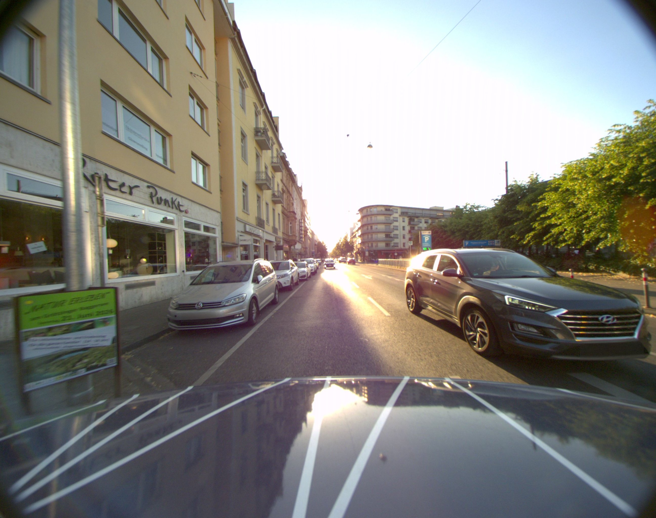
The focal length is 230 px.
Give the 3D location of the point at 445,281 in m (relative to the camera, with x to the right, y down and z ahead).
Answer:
(2.24, 0.39, 4.44)

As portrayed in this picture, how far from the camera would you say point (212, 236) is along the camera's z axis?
42.0 feet

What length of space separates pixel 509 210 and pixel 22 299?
29.9 meters

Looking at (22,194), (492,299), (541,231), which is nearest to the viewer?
(492,299)

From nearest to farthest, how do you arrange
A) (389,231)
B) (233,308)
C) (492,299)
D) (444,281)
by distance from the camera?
(492,299)
(444,281)
(233,308)
(389,231)

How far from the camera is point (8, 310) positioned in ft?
15.0

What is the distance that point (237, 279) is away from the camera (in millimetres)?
5954

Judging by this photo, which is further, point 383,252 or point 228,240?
point 383,252

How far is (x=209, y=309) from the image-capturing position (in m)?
4.75

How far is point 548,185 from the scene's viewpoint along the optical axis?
58.0 ft

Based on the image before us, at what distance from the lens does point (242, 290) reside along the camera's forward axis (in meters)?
5.55

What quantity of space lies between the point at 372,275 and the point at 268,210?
43.0ft

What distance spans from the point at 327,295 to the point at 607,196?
1539 centimetres

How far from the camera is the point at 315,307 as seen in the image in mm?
7966

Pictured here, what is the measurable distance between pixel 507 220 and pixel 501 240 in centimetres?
224

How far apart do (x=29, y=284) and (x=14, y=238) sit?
12.2 m

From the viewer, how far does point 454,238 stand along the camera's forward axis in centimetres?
3619

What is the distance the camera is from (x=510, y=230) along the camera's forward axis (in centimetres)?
2119

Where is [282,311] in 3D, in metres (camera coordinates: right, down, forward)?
(-1.56, 1.65, 7.62)

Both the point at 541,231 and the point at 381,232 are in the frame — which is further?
the point at 381,232

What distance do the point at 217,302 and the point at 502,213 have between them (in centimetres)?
2741

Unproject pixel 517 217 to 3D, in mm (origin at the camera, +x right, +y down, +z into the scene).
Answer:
(16757, -3915, 20511)

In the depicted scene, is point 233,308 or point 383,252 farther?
point 383,252
